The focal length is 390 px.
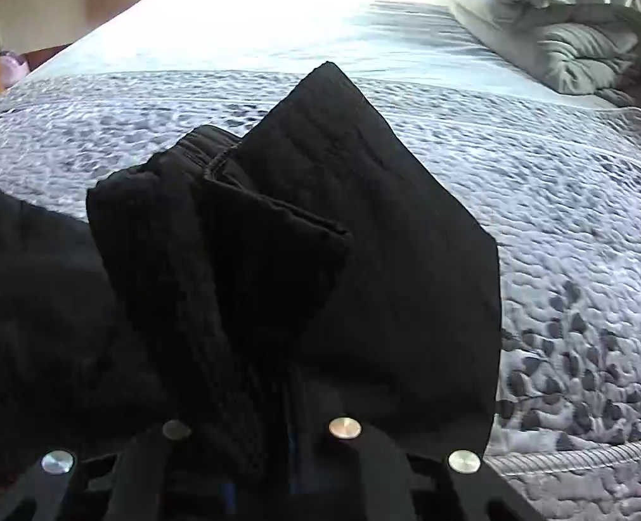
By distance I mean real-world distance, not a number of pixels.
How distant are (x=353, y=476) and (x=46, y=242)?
303 millimetres

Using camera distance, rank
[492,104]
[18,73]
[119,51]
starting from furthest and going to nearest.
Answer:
1. [18,73]
2. [119,51]
3. [492,104]

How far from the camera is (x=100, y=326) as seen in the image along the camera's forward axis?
22.6cm

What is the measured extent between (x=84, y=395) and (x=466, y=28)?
125.4 cm

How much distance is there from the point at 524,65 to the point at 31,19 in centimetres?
266.0

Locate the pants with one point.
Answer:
(322, 251)

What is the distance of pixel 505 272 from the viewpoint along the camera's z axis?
12.85 inches

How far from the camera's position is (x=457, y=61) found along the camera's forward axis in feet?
2.51

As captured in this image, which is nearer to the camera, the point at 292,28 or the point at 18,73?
the point at 292,28

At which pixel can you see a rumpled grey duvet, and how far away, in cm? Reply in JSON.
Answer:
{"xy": [550, 16], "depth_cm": 68.2}

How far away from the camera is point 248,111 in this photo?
1.714 feet

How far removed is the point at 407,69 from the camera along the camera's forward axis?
0.70 meters

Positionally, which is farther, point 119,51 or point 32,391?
point 119,51

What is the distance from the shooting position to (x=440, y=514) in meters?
0.07

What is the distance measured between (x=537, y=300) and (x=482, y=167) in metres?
0.21

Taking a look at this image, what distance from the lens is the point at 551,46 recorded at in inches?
27.10

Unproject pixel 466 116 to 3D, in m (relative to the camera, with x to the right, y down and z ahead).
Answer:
(0.239, -0.226, 0.561)

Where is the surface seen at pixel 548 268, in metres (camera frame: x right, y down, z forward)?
(0.225, 0.008, 0.334)

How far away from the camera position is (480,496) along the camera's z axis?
0.06m
